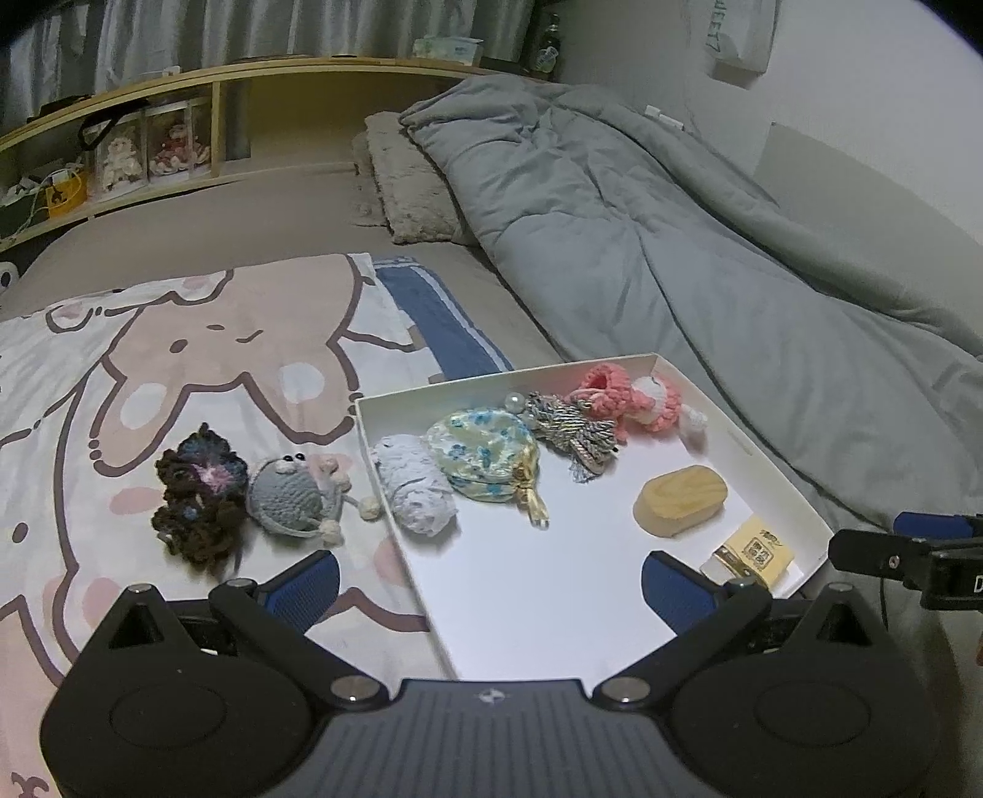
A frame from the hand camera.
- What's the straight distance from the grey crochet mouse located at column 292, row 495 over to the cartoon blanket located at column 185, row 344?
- About 0.282 m
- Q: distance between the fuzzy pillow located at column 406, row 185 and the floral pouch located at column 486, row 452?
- About 0.622 m
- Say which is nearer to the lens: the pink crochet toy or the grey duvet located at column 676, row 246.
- The pink crochet toy
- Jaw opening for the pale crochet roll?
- About 0.040 m
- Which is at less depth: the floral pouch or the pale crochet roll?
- The pale crochet roll
